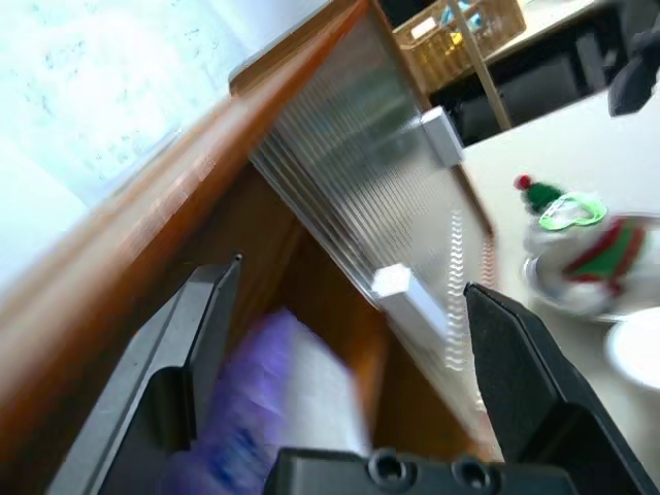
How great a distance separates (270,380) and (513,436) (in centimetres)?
11.4

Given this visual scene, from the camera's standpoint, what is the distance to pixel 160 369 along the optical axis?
0.216 ft

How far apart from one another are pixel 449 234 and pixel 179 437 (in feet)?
1.11

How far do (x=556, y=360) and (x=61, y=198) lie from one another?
74.0 centimetres

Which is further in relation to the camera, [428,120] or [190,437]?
[428,120]

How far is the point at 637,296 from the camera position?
1.084 feet

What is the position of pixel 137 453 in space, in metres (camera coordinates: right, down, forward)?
(-0.030, 0.032, 0.063)

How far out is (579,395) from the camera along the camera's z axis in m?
0.07

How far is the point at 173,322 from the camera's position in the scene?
7.4cm

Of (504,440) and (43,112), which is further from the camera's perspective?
(43,112)

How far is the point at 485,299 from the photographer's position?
0.10m

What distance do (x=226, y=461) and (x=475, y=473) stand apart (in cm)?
11.3

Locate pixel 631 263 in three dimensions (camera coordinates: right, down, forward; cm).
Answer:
(25.3, 1.2, 33.6)

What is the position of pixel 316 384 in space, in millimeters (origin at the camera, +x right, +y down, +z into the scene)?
(-7, 65, 194)

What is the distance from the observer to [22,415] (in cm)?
10.0

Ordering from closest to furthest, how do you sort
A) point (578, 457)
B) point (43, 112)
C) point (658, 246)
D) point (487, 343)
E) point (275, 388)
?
point (578, 457) → point (487, 343) → point (275, 388) → point (658, 246) → point (43, 112)

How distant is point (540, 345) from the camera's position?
8.0 centimetres

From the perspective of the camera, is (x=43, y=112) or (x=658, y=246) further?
(x=43, y=112)

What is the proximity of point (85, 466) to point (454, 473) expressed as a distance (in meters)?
0.05

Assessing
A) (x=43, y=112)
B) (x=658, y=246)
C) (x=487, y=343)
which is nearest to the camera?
(x=487, y=343)

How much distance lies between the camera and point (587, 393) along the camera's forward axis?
7.0cm

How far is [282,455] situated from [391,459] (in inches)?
0.68

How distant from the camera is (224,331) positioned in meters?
0.10
